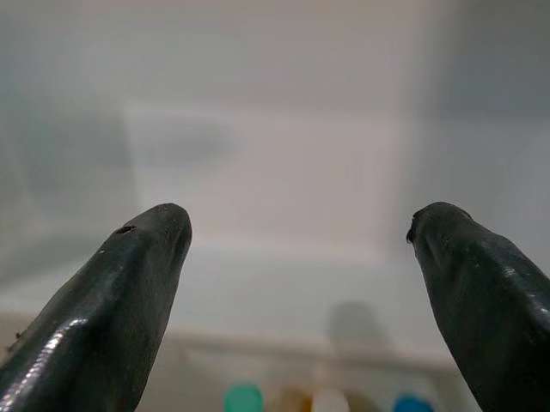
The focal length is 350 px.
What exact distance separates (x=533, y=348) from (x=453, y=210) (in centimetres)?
3.7

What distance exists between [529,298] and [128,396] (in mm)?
74

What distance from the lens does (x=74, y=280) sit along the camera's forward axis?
6.3 centimetres

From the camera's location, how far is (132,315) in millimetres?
66

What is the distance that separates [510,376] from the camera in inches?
2.48

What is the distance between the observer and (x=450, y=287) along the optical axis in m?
0.08

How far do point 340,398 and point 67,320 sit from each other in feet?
0.82

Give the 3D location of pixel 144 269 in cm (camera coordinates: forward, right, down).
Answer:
(7.1, -2.6, 1.4)

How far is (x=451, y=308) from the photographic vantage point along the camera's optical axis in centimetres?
8.0

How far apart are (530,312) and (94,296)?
74mm

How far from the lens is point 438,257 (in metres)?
0.09

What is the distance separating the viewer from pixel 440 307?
0.276ft

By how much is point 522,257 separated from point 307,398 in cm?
23.8

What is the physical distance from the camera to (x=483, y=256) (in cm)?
7.0

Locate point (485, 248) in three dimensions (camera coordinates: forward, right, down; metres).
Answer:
(0.070, 0.043, 0.009)

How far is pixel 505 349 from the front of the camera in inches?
2.50

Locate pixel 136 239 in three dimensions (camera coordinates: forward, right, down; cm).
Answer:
(7.2, -2.9, 0.8)
